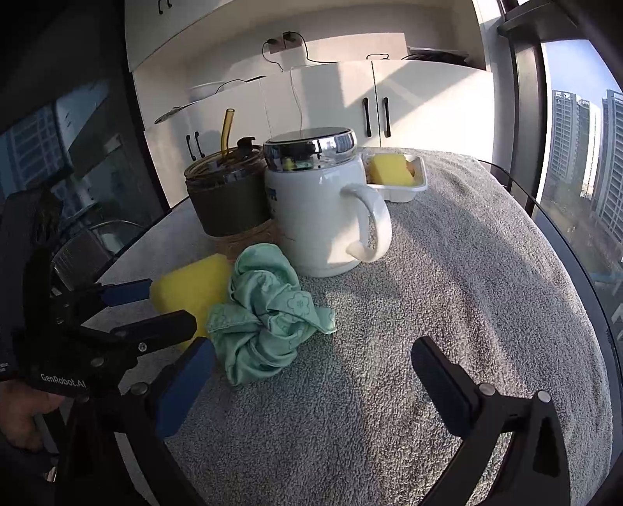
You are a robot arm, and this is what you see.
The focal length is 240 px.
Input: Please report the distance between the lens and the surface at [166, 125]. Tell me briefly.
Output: Estimated at 82.6 cm.
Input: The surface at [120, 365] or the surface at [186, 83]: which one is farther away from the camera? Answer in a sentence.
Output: The more distant is the surface at [186, 83].
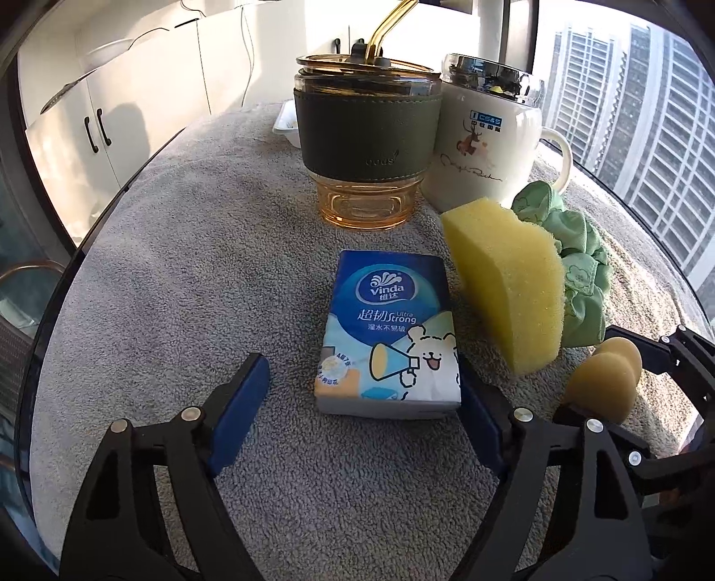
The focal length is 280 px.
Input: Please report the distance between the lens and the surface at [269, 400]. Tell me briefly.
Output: Estimated at 10.9 cm.
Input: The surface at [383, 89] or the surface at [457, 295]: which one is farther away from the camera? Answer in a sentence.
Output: The more distant is the surface at [457, 295].
